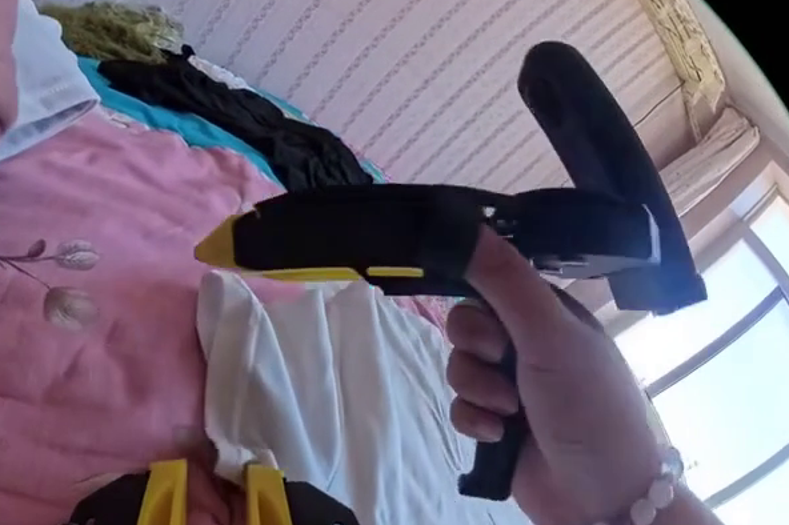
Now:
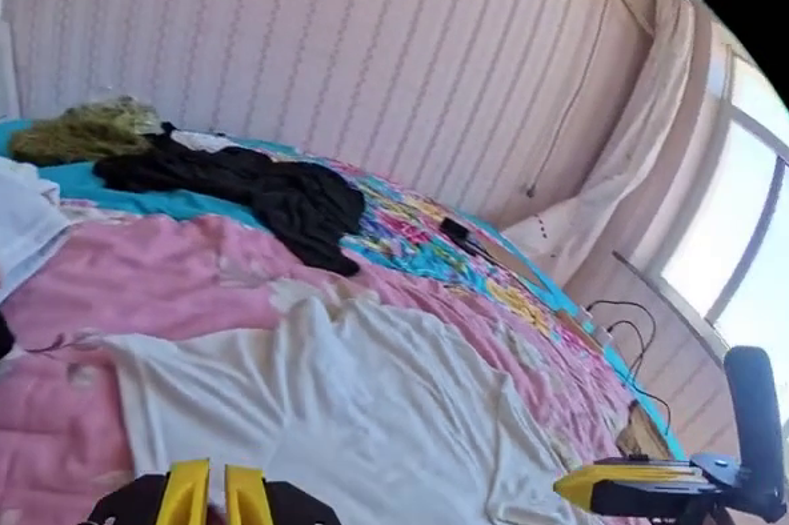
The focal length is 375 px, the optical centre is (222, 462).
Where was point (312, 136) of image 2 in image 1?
[324, 107]
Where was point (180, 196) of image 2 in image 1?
[193, 121]
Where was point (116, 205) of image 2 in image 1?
[122, 109]
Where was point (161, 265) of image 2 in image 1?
[178, 189]
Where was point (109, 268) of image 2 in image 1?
[115, 173]
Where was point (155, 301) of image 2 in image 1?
[169, 231]
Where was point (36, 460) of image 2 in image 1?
out of view
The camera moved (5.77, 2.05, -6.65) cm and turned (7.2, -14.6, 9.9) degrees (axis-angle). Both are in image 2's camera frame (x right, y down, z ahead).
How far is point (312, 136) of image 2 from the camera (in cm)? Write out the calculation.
In image 1: (324, 107)
Lens distortion: too large to triangulate
Depth ≈ 103.9 cm
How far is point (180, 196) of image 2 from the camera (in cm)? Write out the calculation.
In image 1: (193, 121)
Lens distortion: too large to triangulate
Depth ≈ 50.4 cm
